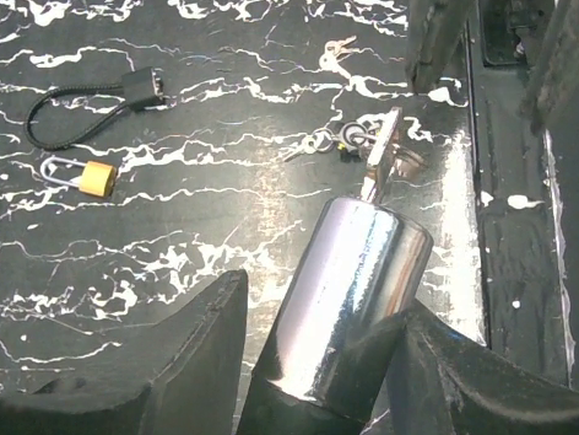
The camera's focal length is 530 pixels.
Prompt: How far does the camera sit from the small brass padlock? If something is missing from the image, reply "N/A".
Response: 19.7 inches

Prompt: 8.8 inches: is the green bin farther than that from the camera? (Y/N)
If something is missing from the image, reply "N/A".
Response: N/A

